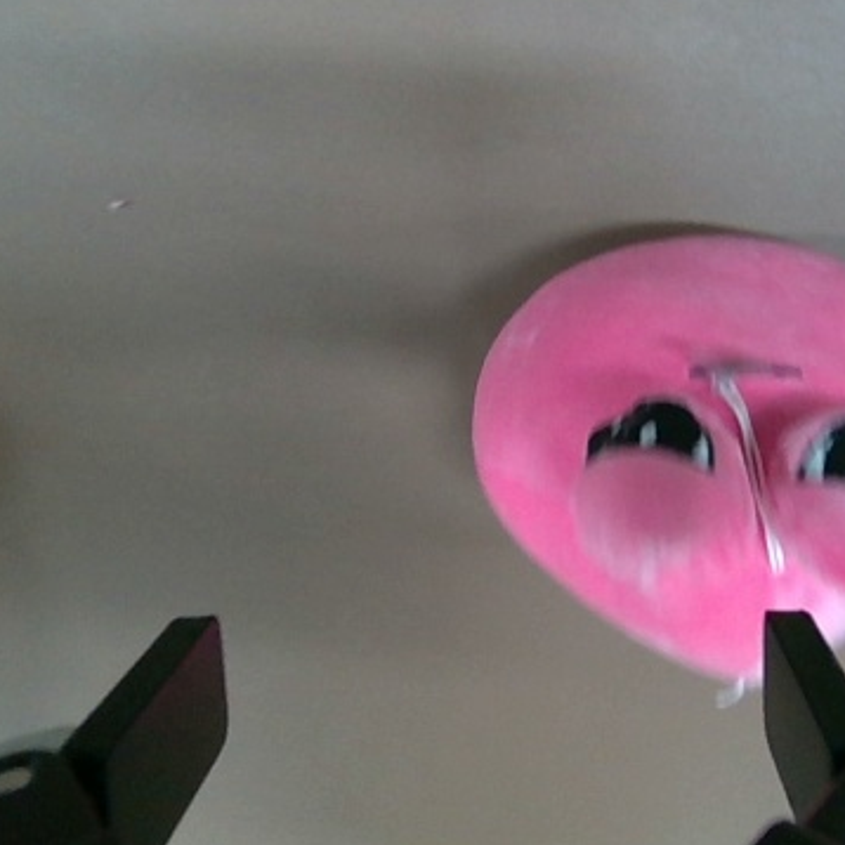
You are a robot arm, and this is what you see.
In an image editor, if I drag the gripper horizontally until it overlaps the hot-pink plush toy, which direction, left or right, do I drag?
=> right
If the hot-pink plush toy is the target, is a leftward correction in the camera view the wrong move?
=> yes
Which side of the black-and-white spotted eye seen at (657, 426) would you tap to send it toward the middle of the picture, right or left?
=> right
